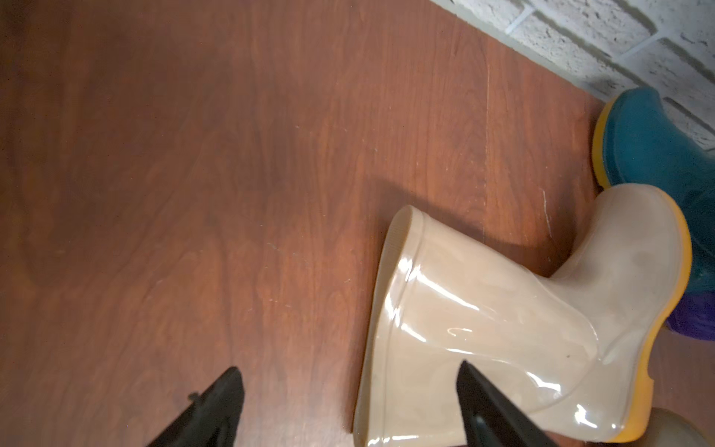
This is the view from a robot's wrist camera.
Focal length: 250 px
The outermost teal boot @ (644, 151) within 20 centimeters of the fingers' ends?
No

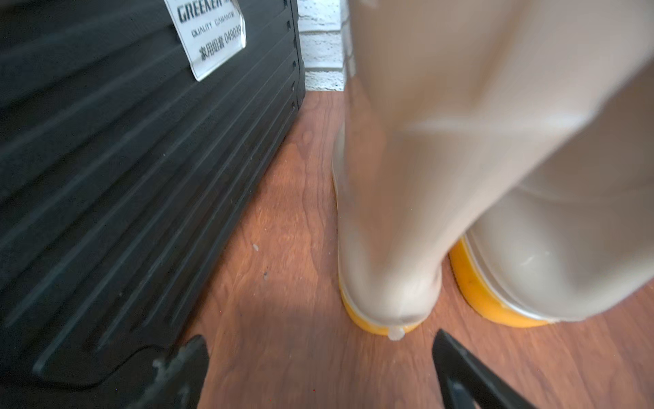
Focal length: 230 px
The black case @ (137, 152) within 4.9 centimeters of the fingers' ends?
No

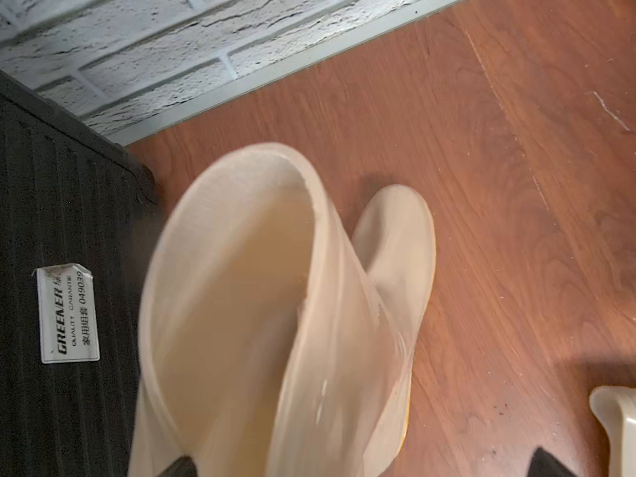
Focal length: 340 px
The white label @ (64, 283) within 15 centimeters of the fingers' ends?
No

